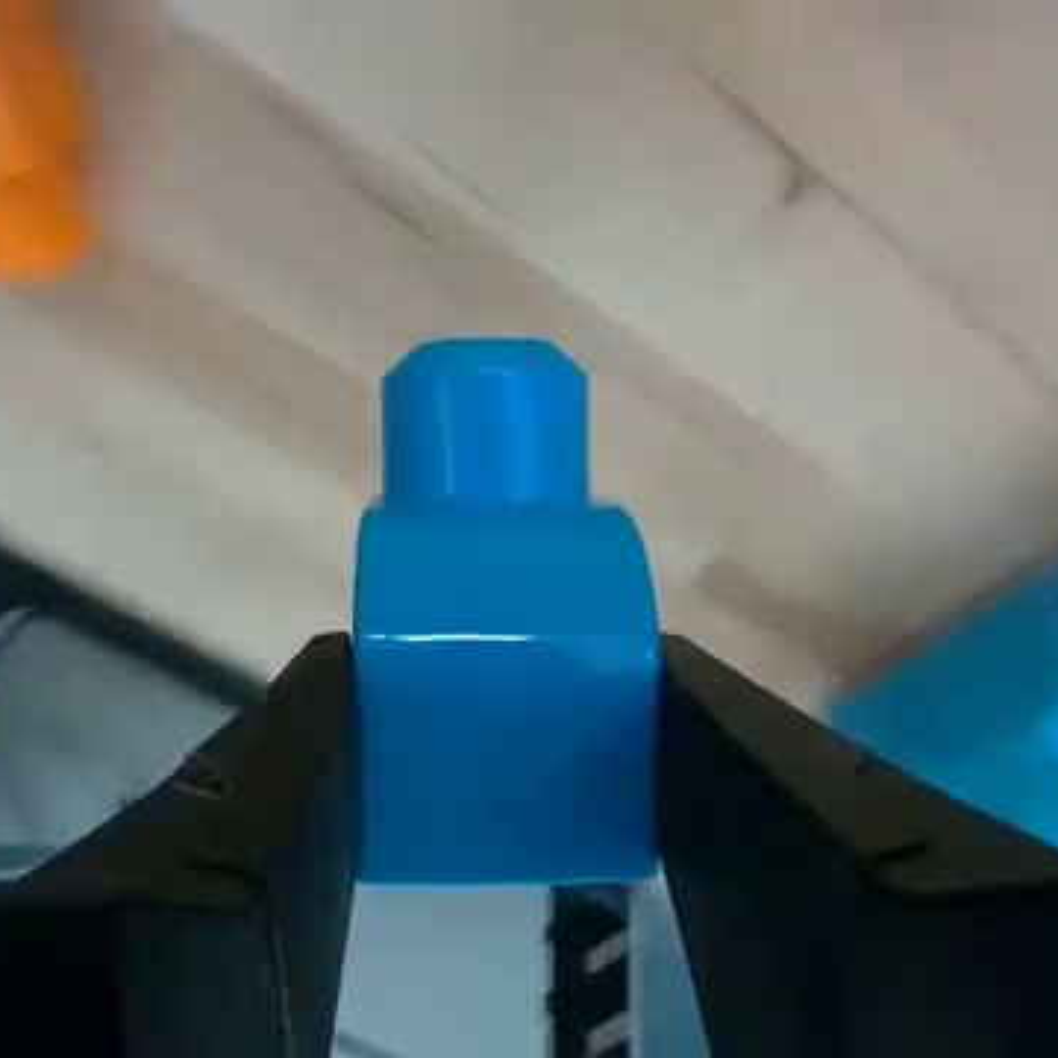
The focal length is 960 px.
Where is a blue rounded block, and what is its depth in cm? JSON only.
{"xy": [506, 627], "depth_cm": 9.3}
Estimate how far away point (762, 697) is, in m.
0.087
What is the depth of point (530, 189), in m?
0.182
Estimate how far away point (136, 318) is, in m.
0.206
